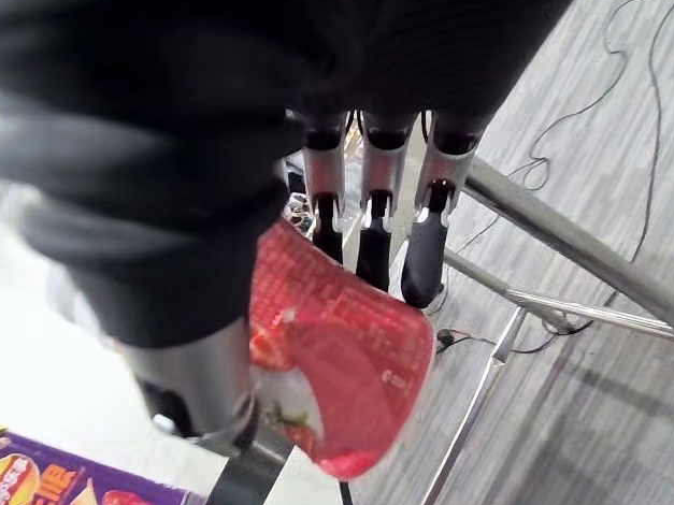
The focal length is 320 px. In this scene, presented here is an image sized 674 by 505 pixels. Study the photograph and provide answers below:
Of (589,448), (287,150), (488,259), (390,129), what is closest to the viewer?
(287,150)

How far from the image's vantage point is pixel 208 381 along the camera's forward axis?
0.223 ft

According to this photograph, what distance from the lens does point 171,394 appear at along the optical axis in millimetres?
67

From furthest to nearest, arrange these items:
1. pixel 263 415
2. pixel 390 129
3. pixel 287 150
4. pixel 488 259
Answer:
pixel 488 259 > pixel 390 129 > pixel 263 415 > pixel 287 150

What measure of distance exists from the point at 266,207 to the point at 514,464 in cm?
106.1

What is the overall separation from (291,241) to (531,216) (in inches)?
12.03

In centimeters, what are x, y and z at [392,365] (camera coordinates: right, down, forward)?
(1.7, 3.5, 10.1)

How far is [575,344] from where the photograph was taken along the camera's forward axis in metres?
0.842

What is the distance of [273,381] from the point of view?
94 millimetres

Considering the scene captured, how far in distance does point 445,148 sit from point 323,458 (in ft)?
0.375

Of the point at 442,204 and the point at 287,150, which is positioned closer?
the point at 287,150

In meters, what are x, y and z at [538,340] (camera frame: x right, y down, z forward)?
(0.579, 0.253, 0.946)

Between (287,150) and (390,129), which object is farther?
(390,129)

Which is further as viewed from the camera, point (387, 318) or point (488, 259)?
point (488, 259)

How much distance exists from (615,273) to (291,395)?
416 mm

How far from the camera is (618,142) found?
930 millimetres

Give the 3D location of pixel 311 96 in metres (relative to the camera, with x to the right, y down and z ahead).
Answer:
(-0.006, -0.038, 0.081)

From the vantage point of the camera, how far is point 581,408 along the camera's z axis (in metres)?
0.755

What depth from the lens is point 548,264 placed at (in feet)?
3.161

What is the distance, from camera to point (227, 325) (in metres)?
0.066

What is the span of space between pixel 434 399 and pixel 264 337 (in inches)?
50.86

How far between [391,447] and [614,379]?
0.895 m

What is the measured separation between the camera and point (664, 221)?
2.420 feet
